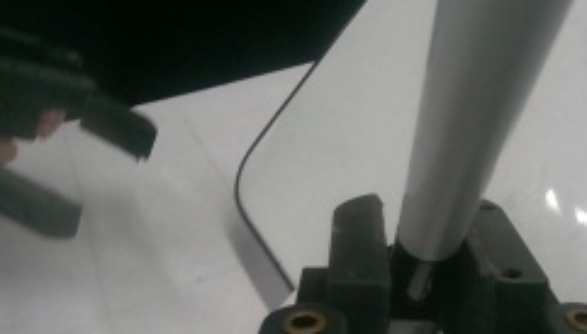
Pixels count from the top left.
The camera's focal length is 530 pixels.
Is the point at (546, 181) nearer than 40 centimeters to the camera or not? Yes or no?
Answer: yes
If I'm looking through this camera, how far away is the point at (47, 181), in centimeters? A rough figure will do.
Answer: 41 centimeters
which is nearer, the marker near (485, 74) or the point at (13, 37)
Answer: the marker near (485, 74)
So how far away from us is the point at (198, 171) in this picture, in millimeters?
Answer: 404 millimeters
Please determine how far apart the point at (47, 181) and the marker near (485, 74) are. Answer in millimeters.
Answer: 409 millimeters
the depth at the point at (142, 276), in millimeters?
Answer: 315 millimeters
